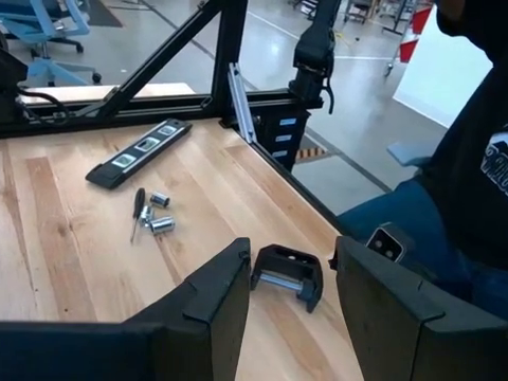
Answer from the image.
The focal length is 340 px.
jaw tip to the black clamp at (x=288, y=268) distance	11 inches
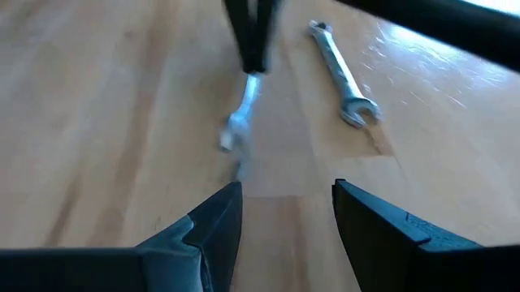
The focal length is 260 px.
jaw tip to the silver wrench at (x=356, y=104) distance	3 inches
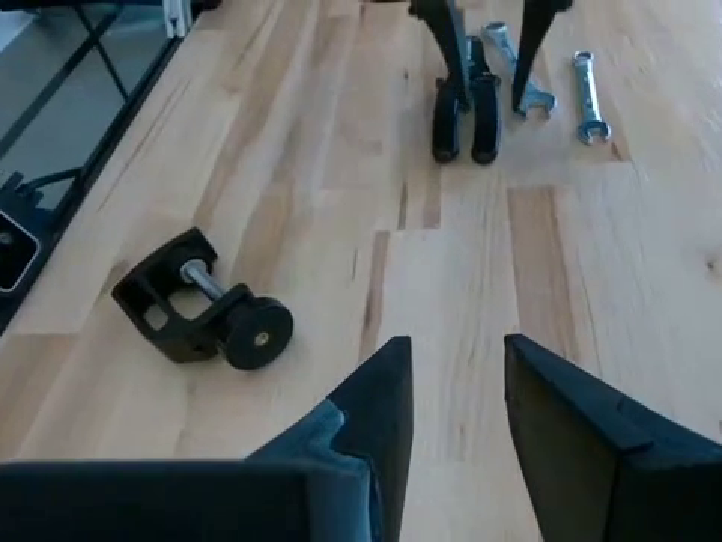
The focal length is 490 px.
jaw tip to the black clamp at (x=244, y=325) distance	7 inches
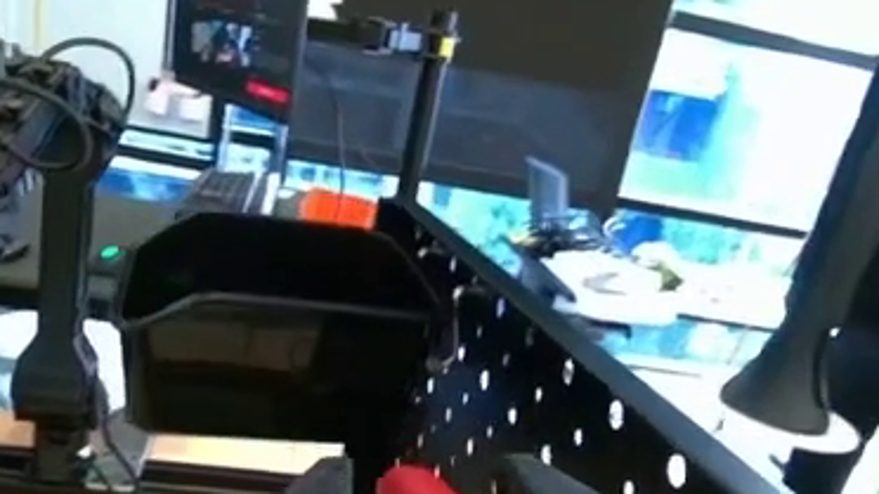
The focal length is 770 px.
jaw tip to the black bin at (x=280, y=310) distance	5 inches
